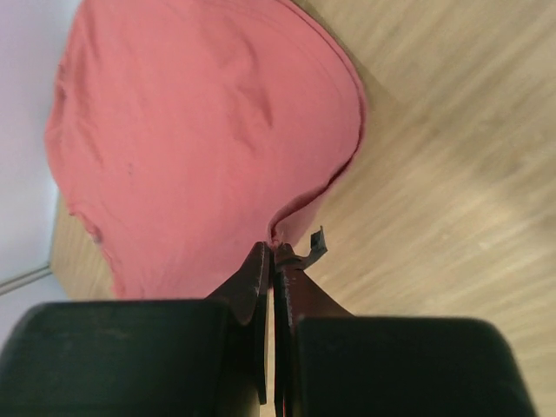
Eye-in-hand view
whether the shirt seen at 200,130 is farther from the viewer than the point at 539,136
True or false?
True.
